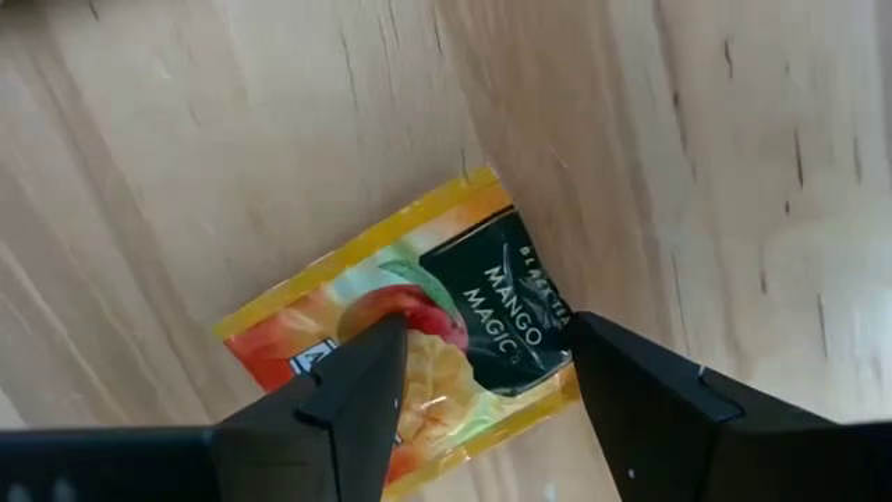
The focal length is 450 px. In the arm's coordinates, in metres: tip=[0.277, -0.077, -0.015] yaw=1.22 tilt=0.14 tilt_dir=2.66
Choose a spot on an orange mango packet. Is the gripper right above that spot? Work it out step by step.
Orange mango packet: pixel (474, 328)
Spot straight below the gripper: (500, 329)
Gap right in the picture ≈ -0.006 m
Gap up in the picture ≈ 0.003 m
Picture right, in the arm's axes = (cos(yaw), sin(yaw)) = (cos(1.22), sin(1.22)) = (0.344, 0.939)
Picture up, in the arm's axes = (-sin(yaw), cos(yaw)) = (-0.939, 0.344)
Move = gap right · picture right + gap up · picture up = -0.006 · (0.344, 0.939) + 0.003 · (-0.939, 0.344) = (-0.005, -0.005) m
Goal = tip + move = (0.277, -0.077) + (-0.005, -0.005) = (0.272, -0.082) m
Length of the move = √((-0.005)² + (-0.005)²) = 0.007 m
Lined up (within 0.02 m)? 0.007 < 0.02, so yes
